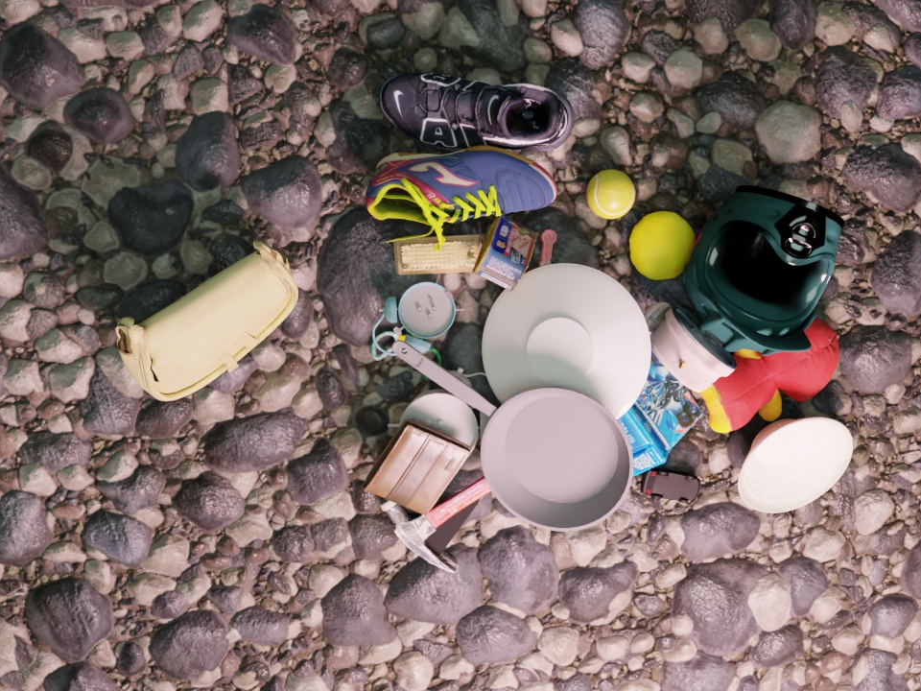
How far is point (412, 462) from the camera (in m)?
1.150
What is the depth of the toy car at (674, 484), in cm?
127.0
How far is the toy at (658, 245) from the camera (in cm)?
120.6
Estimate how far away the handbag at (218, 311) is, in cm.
108.6
